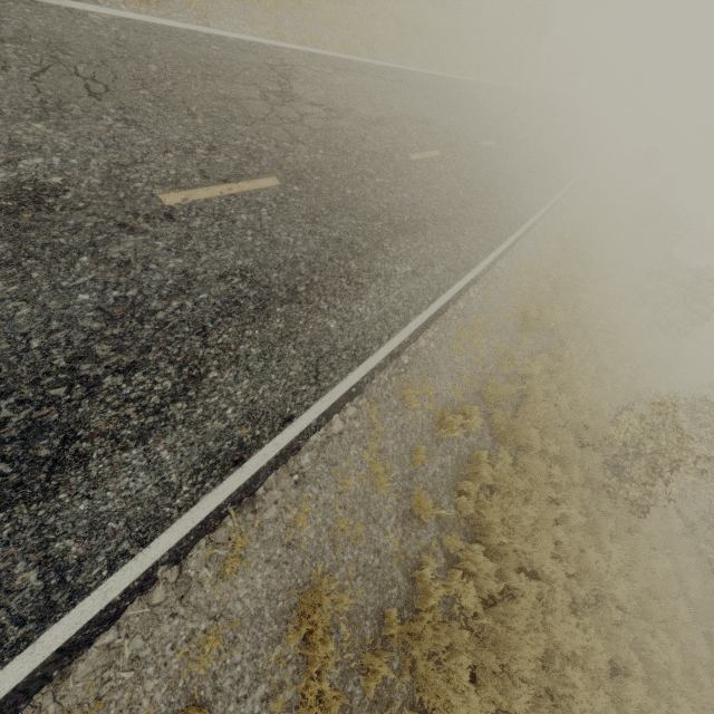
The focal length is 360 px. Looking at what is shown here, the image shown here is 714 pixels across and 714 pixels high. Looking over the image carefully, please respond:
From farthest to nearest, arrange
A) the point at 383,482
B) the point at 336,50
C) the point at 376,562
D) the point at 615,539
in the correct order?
the point at 336,50 > the point at 615,539 > the point at 383,482 > the point at 376,562

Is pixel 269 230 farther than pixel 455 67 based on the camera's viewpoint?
No

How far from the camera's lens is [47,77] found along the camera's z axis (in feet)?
15.5

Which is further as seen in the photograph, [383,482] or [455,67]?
[455,67]

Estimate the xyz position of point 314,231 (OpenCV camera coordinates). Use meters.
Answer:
(-0.78, -2.29, 6.52)

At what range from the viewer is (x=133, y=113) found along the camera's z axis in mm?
5258

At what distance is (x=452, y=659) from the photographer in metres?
5.15

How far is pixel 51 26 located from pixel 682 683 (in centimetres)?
1633

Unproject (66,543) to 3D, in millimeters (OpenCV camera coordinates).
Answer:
(-2579, 1658, 3168)

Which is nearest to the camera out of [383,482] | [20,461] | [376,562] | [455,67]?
[20,461]

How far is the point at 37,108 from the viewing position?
446 cm

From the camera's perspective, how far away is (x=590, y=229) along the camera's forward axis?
19.5 meters

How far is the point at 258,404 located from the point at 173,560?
6.19 feet

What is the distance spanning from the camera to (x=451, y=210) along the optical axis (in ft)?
33.7

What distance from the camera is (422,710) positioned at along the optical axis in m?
4.71

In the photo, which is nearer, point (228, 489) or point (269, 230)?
point (228, 489)

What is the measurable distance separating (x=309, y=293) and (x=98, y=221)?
2.89 meters

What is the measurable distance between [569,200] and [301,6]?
17.0 m

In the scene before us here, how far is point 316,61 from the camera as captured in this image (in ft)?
30.2

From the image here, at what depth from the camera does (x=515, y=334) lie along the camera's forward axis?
10.1m

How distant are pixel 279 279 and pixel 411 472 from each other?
12.6 ft

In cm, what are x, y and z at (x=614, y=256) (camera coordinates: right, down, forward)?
(1459, -573, 2025)
